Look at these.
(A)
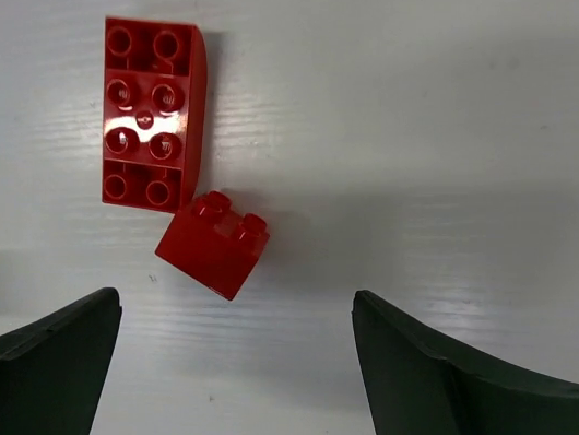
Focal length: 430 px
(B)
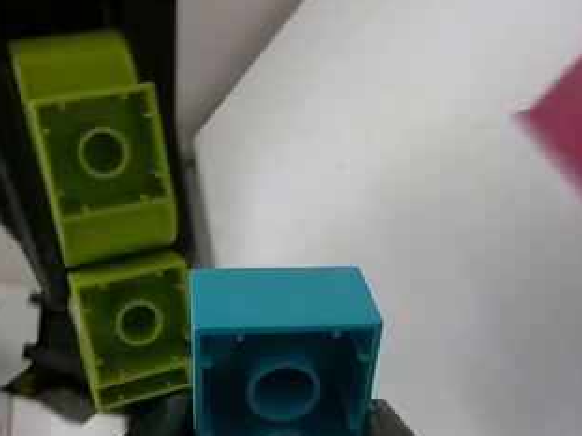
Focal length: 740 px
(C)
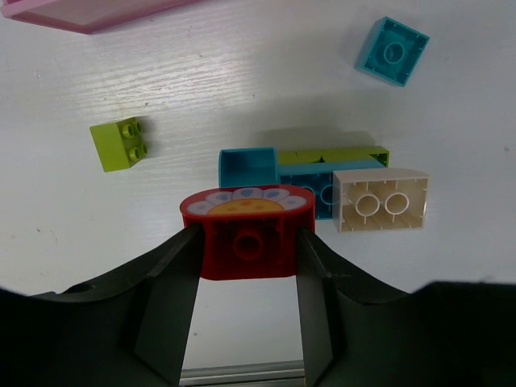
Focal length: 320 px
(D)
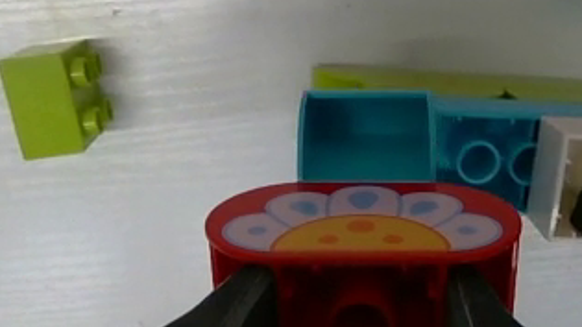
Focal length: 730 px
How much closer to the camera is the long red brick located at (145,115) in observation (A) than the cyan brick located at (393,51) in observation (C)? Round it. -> 2 inches
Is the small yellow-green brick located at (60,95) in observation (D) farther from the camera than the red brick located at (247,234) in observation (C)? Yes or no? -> yes
